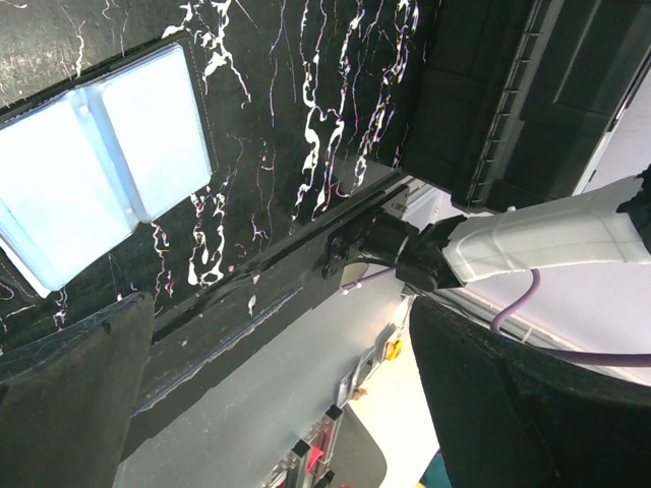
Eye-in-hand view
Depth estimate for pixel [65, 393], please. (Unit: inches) ~3.4 in
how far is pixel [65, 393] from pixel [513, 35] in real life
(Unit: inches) ~19.6 in
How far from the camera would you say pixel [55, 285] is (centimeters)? ~24.3 cm
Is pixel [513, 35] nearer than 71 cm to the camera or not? yes
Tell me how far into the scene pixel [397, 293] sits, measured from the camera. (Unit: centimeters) ~93.0 cm
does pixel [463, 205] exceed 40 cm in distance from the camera yes
